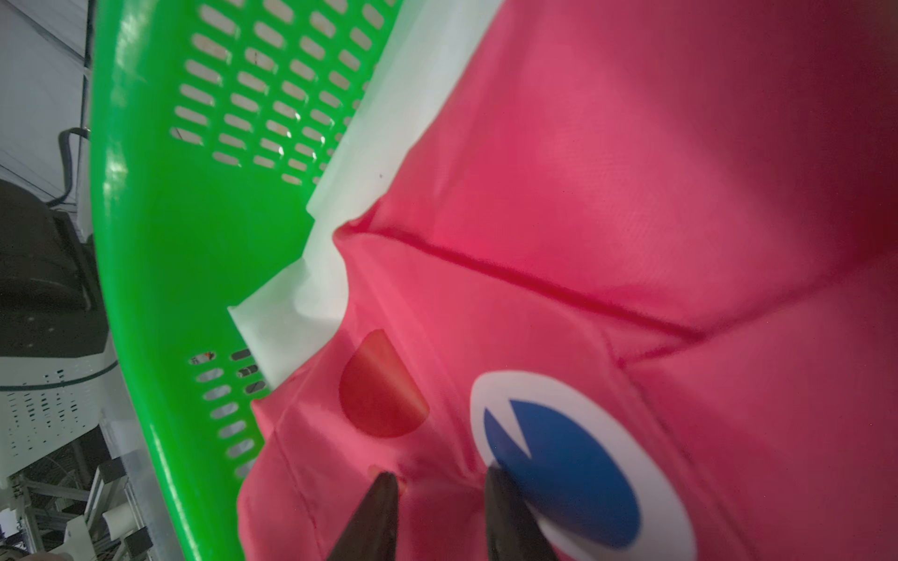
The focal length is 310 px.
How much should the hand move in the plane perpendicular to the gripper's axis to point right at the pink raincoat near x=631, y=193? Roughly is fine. Right: 33 millimeters / up: 78 millimeters.
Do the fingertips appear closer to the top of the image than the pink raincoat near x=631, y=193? No.
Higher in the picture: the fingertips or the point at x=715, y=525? The fingertips.
